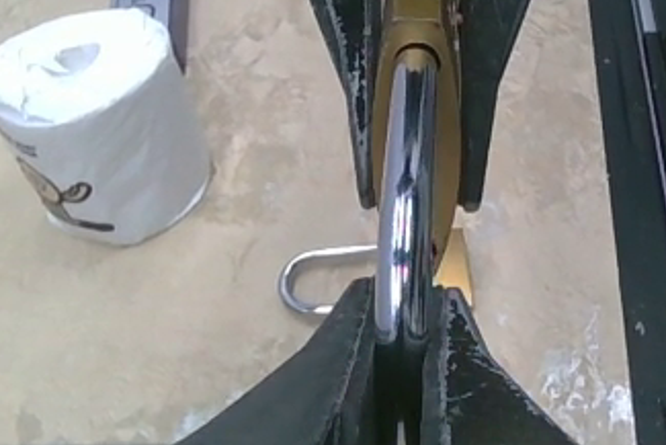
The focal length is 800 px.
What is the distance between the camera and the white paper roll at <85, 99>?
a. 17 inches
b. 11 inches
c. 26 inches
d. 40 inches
a
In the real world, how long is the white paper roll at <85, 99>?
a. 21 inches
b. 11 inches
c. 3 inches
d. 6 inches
d
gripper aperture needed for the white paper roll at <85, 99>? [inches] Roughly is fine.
4 inches.
